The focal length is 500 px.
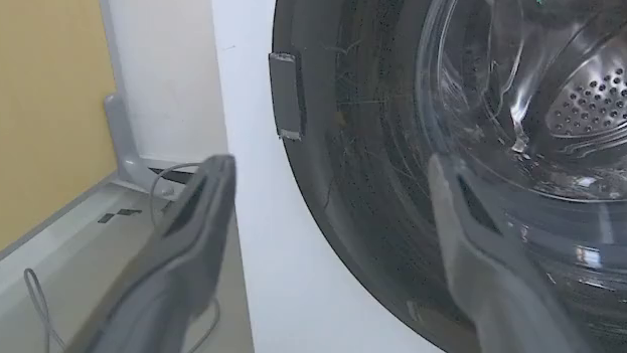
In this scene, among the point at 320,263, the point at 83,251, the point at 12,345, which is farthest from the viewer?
the point at 83,251

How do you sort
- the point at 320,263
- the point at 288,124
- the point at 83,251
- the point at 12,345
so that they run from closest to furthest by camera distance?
1. the point at 288,124
2. the point at 320,263
3. the point at 12,345
4. the point at 83,251

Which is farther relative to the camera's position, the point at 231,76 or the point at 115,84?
the point at 115,84

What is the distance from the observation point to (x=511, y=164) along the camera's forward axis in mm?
397

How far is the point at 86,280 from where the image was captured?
931 mm

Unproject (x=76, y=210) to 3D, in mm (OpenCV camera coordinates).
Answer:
(-491, 69, 1055)

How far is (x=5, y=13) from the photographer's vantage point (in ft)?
2.60

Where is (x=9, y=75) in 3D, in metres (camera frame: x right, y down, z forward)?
(-0.506, -0.168, 0.828)

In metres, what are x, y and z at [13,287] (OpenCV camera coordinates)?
(-0.537, 0.197, 0.919)

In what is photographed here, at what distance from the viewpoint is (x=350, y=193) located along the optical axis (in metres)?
0.38

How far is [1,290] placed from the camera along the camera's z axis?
90.4 centimetres

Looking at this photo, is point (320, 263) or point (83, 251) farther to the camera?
point (83, 251)

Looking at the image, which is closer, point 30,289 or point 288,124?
point 288,124

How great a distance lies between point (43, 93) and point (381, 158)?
765mm

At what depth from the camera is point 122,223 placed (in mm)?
1091

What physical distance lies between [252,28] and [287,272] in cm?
22.8

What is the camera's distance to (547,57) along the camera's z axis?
0.35m

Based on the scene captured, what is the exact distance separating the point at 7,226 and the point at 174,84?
1.324 feet

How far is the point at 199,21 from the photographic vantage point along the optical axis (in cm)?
95.7

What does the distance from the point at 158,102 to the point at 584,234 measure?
0.92m

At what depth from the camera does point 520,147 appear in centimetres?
39.2

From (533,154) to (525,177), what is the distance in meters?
0.02

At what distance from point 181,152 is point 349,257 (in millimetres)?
818
